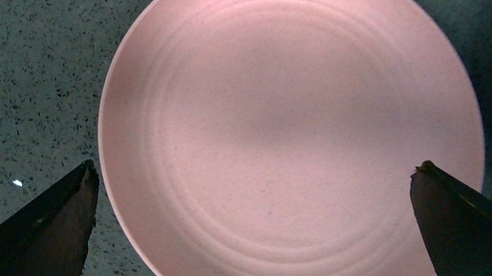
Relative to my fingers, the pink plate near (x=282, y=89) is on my right.
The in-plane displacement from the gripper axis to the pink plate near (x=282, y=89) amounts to 3.2 centimetres right and 5.2 centimetres down.
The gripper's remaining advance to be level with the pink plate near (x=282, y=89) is 14.1 centimetres.
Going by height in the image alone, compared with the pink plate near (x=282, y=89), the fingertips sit lower.
